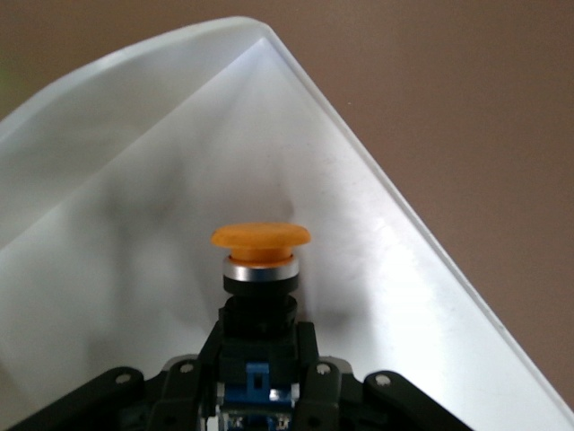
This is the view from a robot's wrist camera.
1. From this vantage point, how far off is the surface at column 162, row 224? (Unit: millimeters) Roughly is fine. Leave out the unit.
170
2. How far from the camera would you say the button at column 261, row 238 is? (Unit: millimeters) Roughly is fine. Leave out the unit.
128
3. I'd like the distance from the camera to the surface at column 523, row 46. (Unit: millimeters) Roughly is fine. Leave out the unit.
355
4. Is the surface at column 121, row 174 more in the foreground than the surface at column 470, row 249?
yep
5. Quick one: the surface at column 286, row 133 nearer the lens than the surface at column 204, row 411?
nope
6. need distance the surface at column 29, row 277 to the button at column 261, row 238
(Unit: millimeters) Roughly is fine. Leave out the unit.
130
